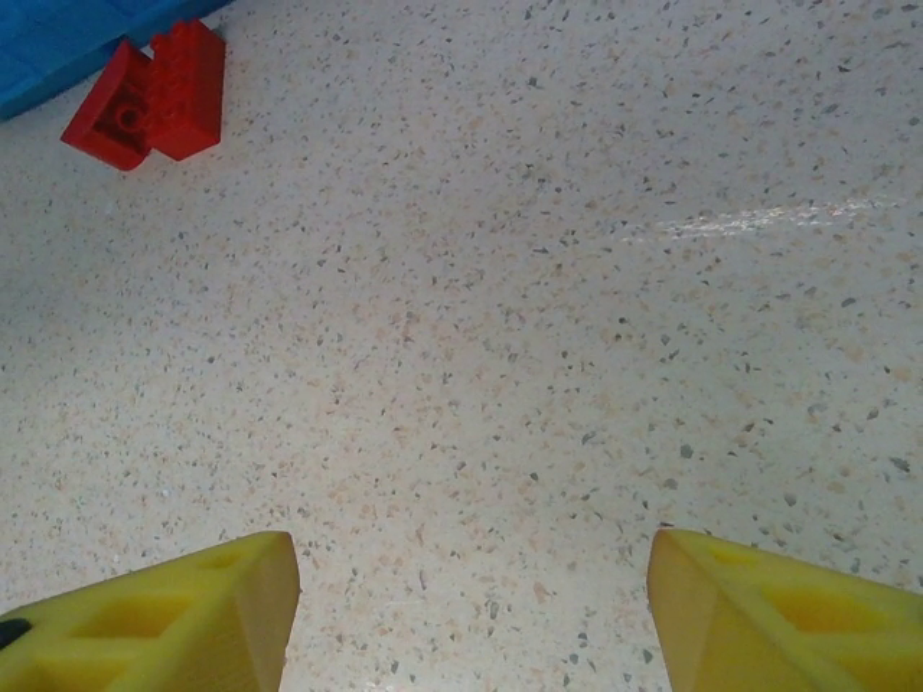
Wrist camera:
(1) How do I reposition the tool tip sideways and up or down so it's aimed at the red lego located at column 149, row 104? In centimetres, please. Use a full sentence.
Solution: Relative to where the gripper currently aims, the red lego located at column 149, row 104 lies 17.1 centimetres to the left and 5.9 centimetres up.
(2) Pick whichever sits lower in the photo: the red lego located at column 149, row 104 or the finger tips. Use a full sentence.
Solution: The finger tips are lower in the photo.
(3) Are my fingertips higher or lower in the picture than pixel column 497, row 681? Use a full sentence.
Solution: The fingertips are higher in the picture.
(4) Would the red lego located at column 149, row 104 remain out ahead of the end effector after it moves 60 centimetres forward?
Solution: no
